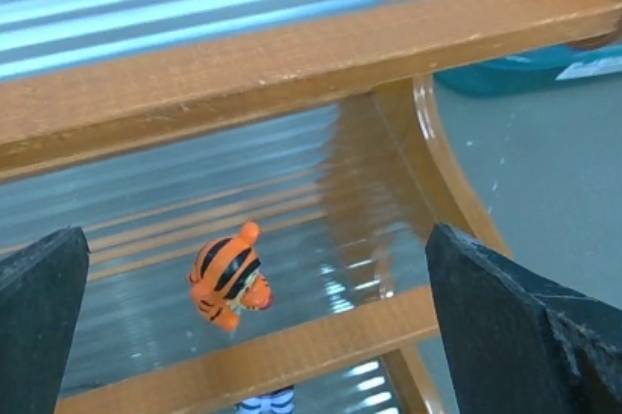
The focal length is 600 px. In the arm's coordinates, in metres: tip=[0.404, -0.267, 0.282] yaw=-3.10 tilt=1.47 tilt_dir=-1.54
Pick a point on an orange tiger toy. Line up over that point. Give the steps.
Orange tiger toy: at (228, 282)
Going straight down, the gripper lands at: (236, 359)
Error right in the picture ≈ -0.005 m
Error up in the picture ≈ 0.016 m
Picture right, in the arm's axes = (cos(yaw), sin(yaw)) = (cos(-3.10), sin(-3.10)) = (-0.999, -0.042)
Picture up, in the arm's axes = (-sin(yaw), cos(yaw)) = (0.042, -0.999)
Move = error right × picture right + error up × picture up = -0.005 × (-0.999, -0.042) + 0.016 × (0.042, -0.999) = (0.006, -0.016) m
Target = tip + move = (0.404, -0.267) + (0.006, -0.016) = (0.410, -0.283) m
Length of the move = √(0.006² + (-0.016)²) = 0.017 m
Lined up to begin with (within 0.02 m)? 0.017 < 0.02, so yes
